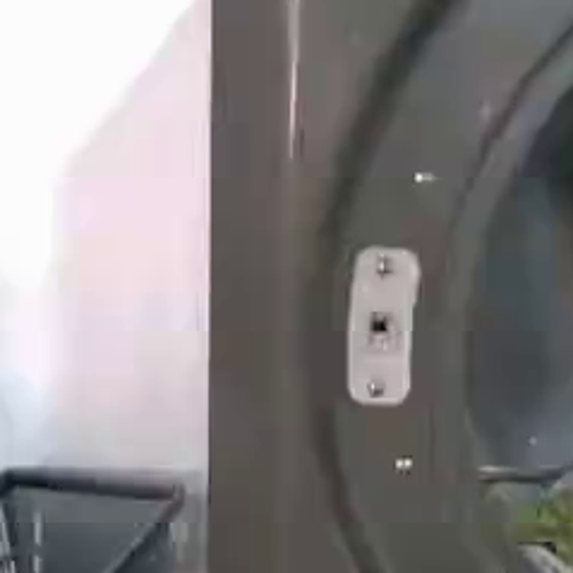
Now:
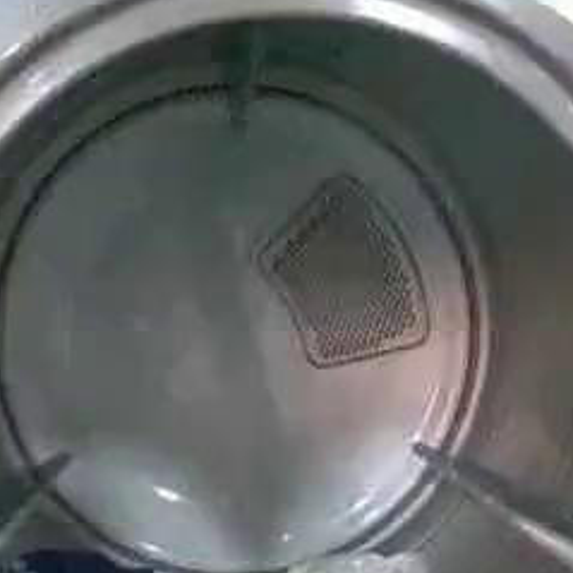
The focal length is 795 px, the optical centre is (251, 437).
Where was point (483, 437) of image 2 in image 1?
out of view
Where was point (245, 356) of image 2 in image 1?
[517, 266]
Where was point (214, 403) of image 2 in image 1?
[481, 312]
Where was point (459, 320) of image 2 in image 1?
out of view
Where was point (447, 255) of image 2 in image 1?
out of view
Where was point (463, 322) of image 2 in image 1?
out of view
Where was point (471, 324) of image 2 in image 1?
out of view
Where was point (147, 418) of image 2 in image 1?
hidden
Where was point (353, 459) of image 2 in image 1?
out of view
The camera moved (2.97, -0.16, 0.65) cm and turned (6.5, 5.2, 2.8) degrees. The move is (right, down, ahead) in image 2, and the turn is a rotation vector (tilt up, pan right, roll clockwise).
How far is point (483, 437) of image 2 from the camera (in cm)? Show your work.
Match in image 1: out of view, so can't triangulate
Depth by eye ≈ 11.4 cm
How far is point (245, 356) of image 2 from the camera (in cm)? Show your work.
Match in image 1: (517, 266)
Lens distortion: small
With the camera's turn undone = (517, 266) rotated by (-6.5, -5.2, -2.8) degrees = (429, 351)
Disparity in x = 429 - 245 = 184 px
Pixels from centre = 429 - 251 = 178 px
Depth = (focal length · move right - pixels from centre · move ahead) / disparity = (795 · 2.97 - 178 · 0.65) / 184 = (2361.15 - 115.7) / 184 = 2245.45 / 184 = 12.2 cm
